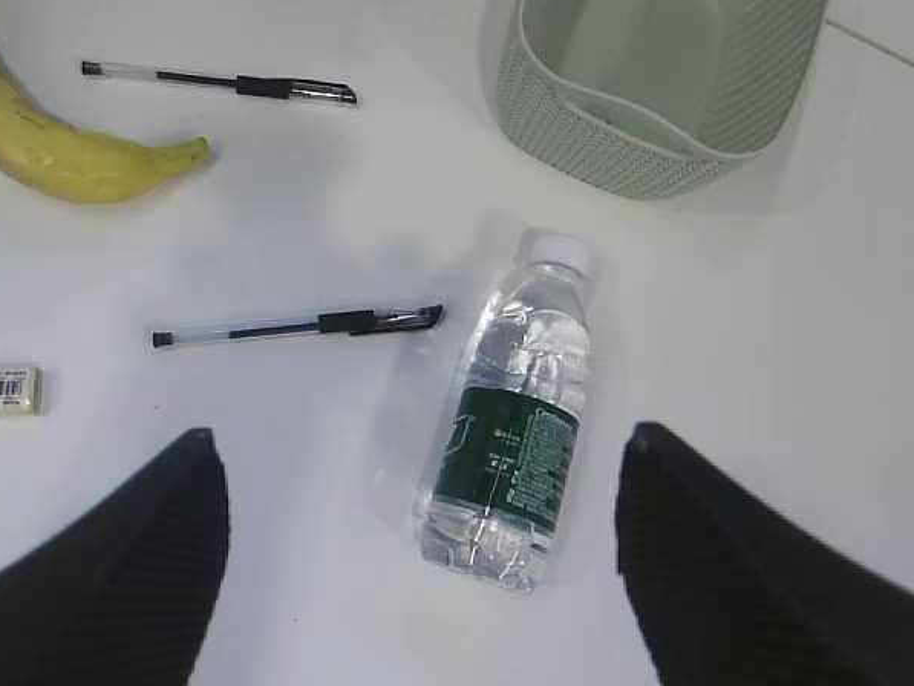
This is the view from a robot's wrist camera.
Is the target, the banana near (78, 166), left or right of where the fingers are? For the banana near (78, 166), it's left.
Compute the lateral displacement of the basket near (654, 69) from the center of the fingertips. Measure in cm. Roughly 16.1 centimetres right.
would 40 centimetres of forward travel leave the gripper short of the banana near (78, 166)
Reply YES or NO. NO
